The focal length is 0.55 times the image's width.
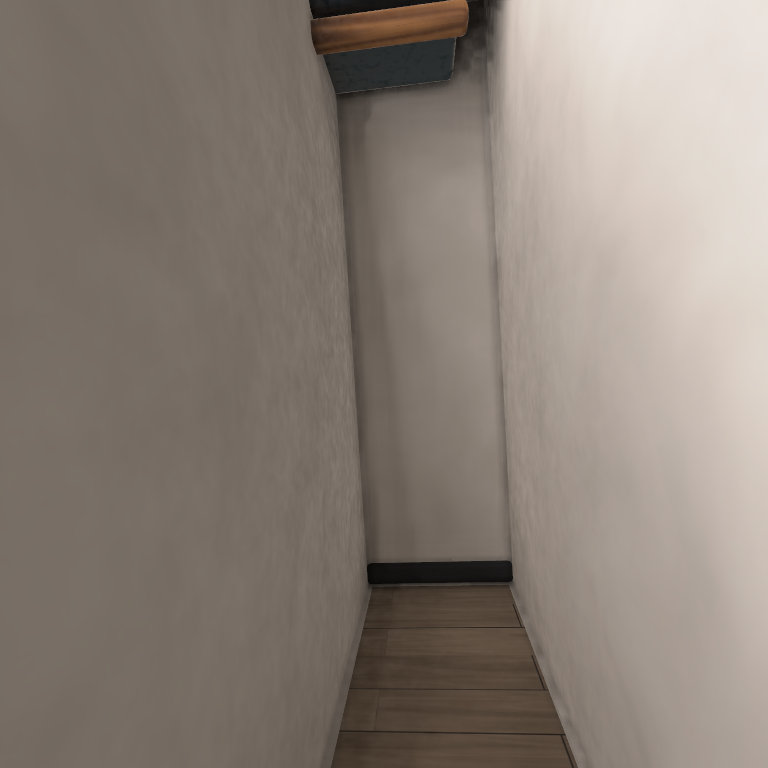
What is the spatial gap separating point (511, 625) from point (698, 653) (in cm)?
107.2

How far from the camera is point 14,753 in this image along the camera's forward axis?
0.943 feet

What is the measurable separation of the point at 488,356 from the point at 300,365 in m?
0.931

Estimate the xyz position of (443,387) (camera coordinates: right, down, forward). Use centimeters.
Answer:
(23.5, 1.4, 173.7)

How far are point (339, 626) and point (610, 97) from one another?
4.393ft

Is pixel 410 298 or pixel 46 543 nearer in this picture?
pixel 46 543

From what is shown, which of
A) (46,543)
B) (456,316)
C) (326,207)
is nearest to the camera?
(46,543)

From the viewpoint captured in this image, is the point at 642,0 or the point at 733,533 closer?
the point at 733,533

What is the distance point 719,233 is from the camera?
43.8 centimetres

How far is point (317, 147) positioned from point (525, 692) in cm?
164.1

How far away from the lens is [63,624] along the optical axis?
1.084 feet

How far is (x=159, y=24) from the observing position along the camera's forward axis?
507 mm

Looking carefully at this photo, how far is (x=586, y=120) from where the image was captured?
0.752 meters

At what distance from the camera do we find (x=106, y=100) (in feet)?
1.348

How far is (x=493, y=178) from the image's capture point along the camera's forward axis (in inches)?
65.29

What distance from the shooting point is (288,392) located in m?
0.904

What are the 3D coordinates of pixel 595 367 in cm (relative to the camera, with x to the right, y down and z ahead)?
(37.3, -2.9, 77.6)

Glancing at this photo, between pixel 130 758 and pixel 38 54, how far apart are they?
590 mm

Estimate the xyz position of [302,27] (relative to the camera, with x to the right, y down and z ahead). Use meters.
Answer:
(-0.225, -0.984, 1.216)

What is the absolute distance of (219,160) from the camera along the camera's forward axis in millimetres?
644

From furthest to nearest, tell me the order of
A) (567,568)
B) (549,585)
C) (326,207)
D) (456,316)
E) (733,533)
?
(456,316), (326,207), (549,585), (567,568), (733,533)

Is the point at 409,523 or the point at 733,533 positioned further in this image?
the point at 409,523

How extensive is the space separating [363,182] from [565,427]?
1261 millimetres
